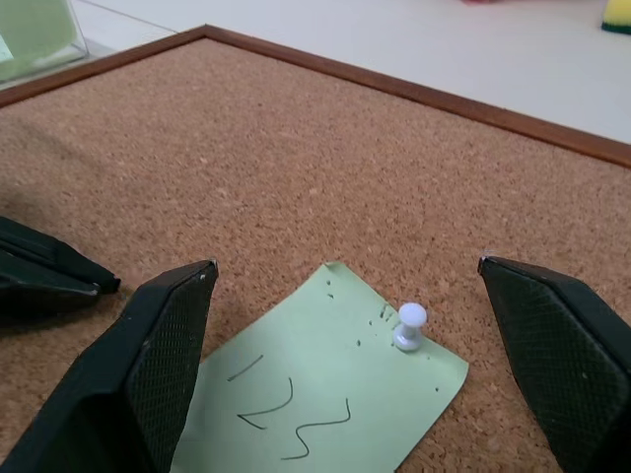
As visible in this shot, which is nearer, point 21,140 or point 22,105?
point 21,140

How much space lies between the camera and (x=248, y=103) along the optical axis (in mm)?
205

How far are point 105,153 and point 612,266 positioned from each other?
0.20 metres

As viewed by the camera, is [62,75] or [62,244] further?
[62,75]

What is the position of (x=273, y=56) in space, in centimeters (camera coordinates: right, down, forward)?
(-2.4, -11.9, 25.4)

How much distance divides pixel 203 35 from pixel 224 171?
17.9 cm

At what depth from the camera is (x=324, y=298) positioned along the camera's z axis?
0.11 m

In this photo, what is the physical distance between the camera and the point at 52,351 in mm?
103

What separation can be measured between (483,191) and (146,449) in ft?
0.46

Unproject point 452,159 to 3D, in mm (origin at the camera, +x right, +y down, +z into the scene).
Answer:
(62, -34, 167)

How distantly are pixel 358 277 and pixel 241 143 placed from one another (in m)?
0.09

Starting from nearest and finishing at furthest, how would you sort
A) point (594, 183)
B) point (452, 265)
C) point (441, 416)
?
point (441, 416) < point (452, 265) < point (594, 183)

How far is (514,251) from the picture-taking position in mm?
127

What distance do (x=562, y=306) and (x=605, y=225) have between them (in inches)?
3.55

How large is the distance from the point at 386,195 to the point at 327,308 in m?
0.06

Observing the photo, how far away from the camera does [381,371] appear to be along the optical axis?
97mm

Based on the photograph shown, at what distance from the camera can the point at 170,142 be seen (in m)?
0.18

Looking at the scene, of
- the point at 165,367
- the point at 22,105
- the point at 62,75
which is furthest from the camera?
the point at 62,75

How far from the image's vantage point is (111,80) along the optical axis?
0.759 ft

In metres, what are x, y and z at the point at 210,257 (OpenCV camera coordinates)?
(-0.032, 0.007, 0.126)

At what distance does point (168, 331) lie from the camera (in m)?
0.07

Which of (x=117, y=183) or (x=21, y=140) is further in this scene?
(x=21, y=140)

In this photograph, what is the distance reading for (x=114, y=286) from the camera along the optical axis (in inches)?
4.35
